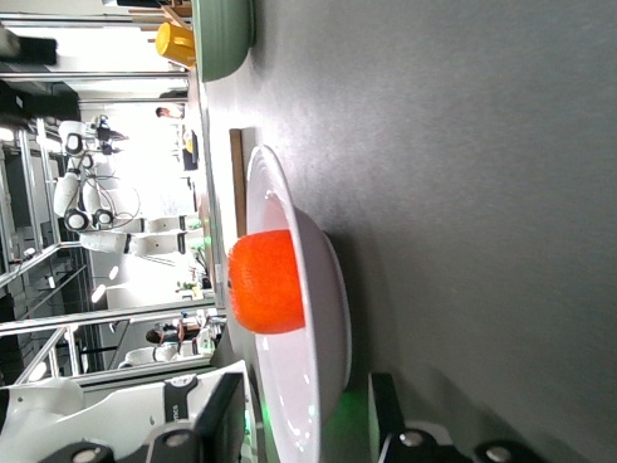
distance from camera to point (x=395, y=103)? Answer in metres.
0.192 m
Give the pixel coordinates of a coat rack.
coat rack not visible
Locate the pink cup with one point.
not in view
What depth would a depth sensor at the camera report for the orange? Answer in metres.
0.276 m
